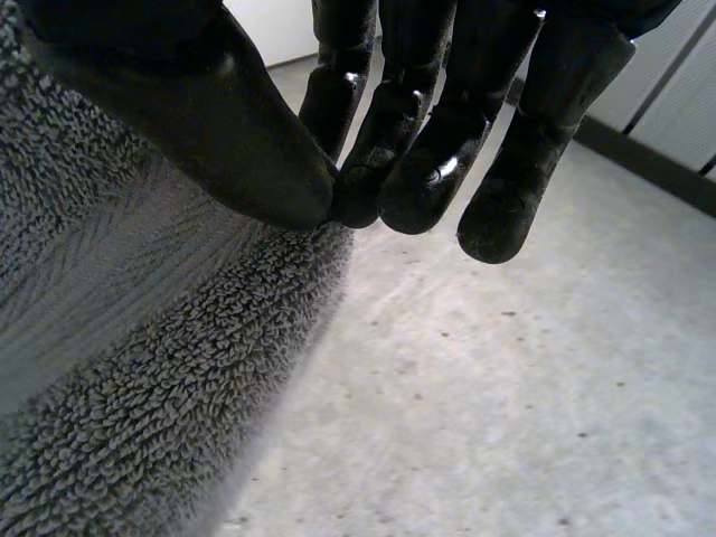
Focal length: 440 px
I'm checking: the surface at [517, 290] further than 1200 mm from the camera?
nope

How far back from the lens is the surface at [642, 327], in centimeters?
about 72.5 cm

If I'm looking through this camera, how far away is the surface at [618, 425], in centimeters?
about 60.2 cm

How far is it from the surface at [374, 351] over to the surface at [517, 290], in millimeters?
about 285 mm

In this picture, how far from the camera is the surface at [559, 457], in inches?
about 22.2 in

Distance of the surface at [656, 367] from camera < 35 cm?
nope

